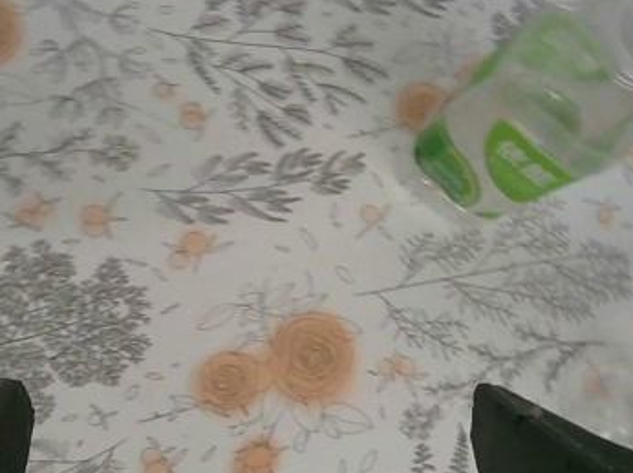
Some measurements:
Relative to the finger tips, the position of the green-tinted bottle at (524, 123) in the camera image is higher.
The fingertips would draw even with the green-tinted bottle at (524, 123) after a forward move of 14.2 cm.
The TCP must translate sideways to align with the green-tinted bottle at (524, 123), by 10.2 cm to the right.
